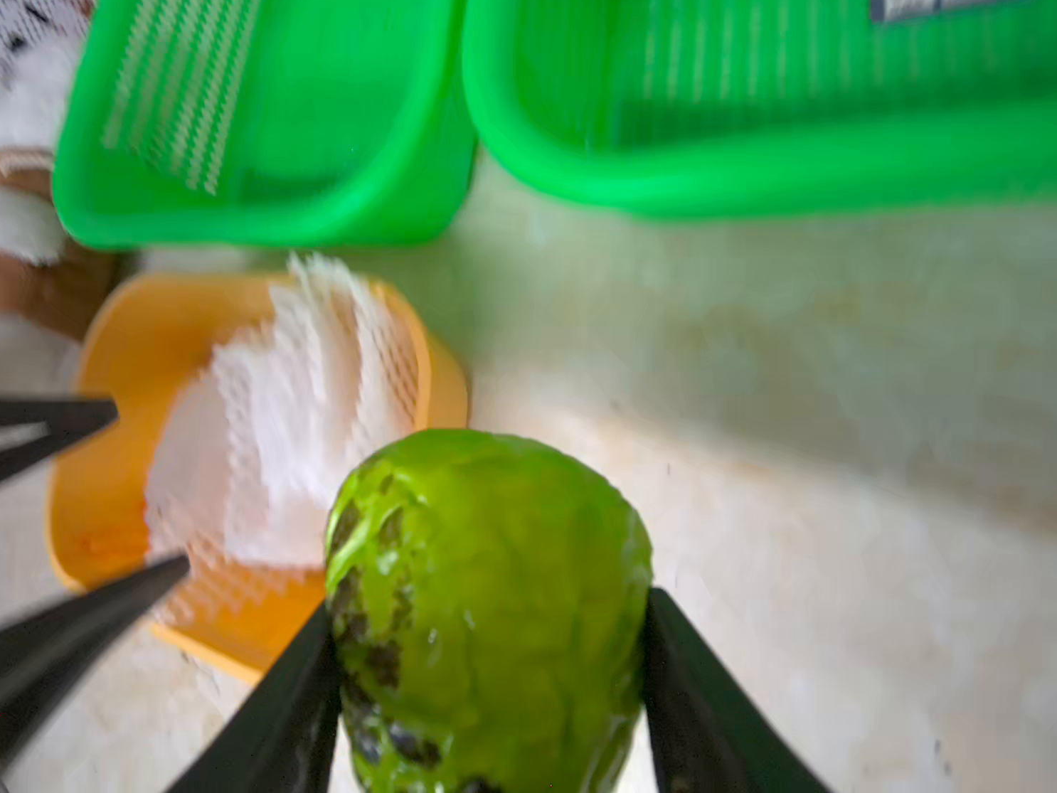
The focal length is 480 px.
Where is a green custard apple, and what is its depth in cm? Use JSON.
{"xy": [489, 551], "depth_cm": 7.3}
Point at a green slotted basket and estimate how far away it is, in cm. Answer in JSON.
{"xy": [267, 119], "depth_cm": 36.5}
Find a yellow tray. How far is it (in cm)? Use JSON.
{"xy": [162, 323], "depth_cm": 31.0}
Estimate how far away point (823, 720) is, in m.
0.173
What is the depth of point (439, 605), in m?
0.070
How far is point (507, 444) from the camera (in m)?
0.087
